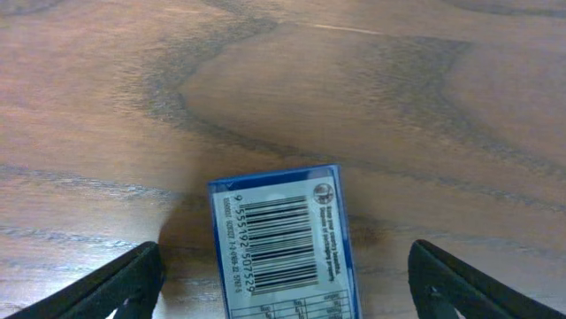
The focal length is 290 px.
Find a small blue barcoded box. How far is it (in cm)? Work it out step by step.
Location: (284, 239)
Edge pixels: (217, 258), (350, 240)
Apparent span = sqrt((350 - 217)^2 + (258 - 240)^2) = 134 px
Real span: about 3.8 cm
Depth = focal length * real span / apparent span = 290 * 3.8 / 134 = 8.2 cm
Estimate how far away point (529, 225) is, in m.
0.111
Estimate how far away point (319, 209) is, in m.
0.082
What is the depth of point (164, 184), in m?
0.101
